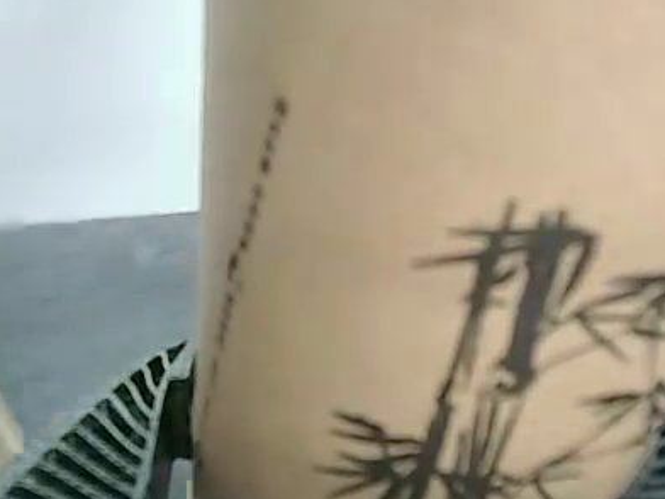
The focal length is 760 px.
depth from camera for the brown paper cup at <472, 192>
6.5 centimeters
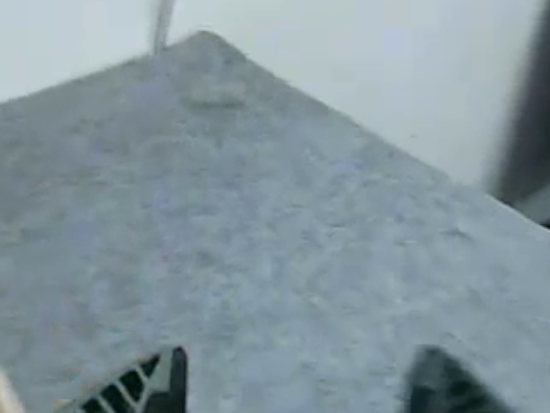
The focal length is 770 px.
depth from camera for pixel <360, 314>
41.2 centimeters
